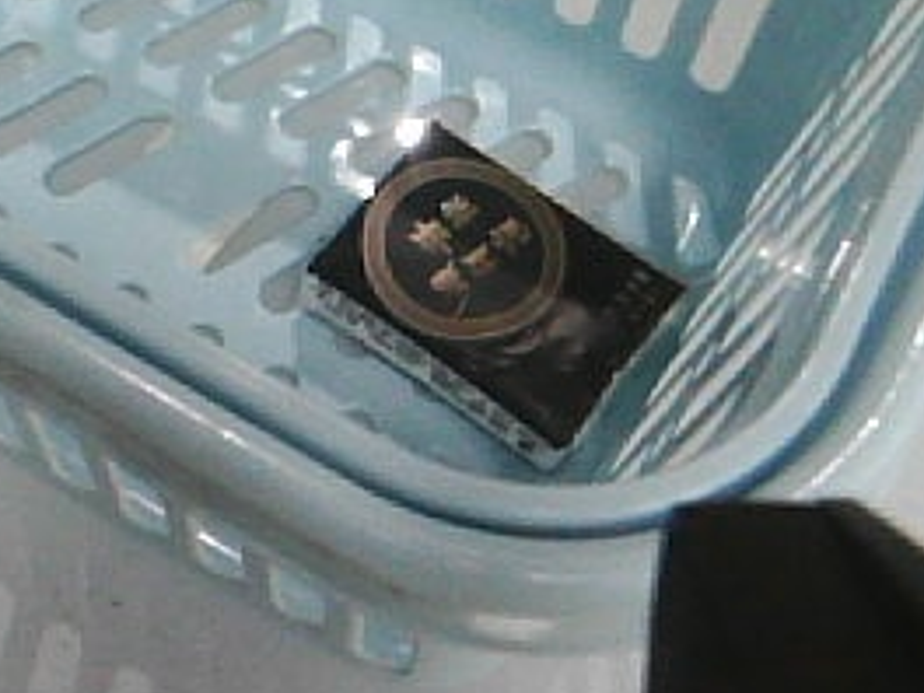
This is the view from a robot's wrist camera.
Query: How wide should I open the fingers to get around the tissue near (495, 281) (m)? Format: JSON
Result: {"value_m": 0.070}
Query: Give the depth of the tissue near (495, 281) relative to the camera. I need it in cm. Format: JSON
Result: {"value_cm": 40.2}
